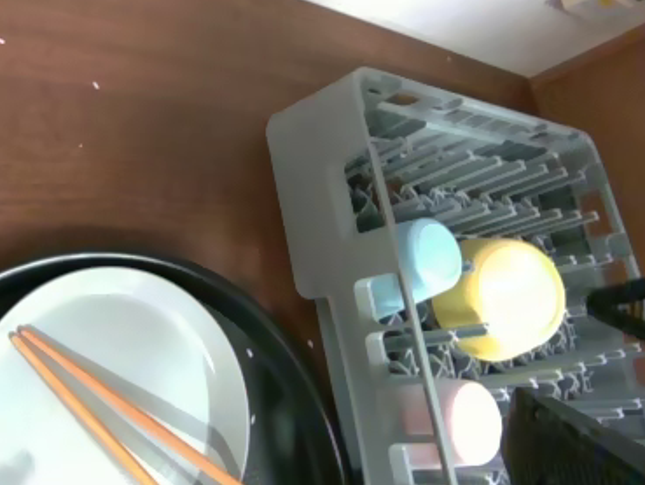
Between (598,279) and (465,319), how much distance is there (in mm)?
310

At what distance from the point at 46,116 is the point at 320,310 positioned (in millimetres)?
260

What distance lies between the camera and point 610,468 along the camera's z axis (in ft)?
0.254

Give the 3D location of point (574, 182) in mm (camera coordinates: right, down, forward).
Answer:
(316, -77, 780)

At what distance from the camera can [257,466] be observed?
40.8 cm

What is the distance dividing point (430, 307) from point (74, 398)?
1.107ft

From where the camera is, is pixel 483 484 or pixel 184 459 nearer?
pixel 184 459

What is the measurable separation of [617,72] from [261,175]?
0.671m

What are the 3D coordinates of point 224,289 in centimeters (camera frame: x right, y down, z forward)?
(-7.1, 3.4, 40.4)

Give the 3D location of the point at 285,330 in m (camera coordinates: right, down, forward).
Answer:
(-0.031, 0.071, 0.464)

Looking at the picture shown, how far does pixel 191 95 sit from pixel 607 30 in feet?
2.258

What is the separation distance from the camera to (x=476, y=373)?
1.963 ft

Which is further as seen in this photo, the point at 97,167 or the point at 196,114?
the point at 196,114

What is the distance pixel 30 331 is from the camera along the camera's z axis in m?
0.312

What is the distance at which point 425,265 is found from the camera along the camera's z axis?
0.444 meters

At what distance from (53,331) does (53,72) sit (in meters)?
0.184

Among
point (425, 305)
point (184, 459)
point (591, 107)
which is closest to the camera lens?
point (184, 459)

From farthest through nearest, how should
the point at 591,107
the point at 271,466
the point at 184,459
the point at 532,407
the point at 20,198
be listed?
the point at 591,107 → the point at 271,466 → the point at 184,459 → the point at 20,198 → the point at 532,407

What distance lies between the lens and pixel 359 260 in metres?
0.447

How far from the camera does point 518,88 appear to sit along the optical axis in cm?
96.3

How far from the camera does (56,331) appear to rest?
1.064 feet

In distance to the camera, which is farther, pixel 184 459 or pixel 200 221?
pixel 200 221

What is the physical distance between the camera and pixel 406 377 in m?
0.428
